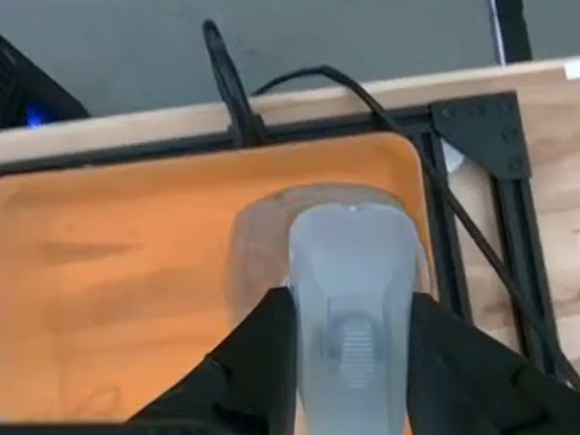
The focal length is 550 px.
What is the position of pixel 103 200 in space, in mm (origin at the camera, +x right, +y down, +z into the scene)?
(-127, -12, 378)

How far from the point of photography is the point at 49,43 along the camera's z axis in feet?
4.134

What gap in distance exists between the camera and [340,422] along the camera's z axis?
0.101 meters

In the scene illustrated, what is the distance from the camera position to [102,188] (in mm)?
359

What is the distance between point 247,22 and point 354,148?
3.383 feet

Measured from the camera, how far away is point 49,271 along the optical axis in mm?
375

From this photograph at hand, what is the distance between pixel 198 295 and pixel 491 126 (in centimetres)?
23.4

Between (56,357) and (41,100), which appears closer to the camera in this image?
(56,357)

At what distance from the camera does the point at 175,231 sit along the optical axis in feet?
1.244

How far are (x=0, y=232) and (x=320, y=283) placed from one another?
0.923 feet

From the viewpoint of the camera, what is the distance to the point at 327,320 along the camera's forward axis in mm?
100

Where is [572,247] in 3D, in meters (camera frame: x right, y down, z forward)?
(0.202, 0.022, 0.388)

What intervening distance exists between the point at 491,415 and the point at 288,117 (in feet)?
1.101

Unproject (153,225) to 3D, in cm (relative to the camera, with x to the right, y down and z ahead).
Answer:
(-9.4, 0.6, 37.9)

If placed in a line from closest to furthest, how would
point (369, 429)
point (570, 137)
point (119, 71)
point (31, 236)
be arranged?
point (369, 429) → point (31, 236) → point (570, 137) → point (119, 71)

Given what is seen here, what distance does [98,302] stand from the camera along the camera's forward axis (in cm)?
37.3

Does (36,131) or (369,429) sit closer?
(369,429)

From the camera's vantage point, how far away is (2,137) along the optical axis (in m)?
0.379

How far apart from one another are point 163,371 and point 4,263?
122 millimetres

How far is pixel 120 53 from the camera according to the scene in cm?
126.2

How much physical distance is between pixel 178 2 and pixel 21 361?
1.119 m

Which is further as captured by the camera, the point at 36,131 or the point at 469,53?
the point at 469,53

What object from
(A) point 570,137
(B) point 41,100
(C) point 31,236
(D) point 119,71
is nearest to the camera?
(C) point 31,236
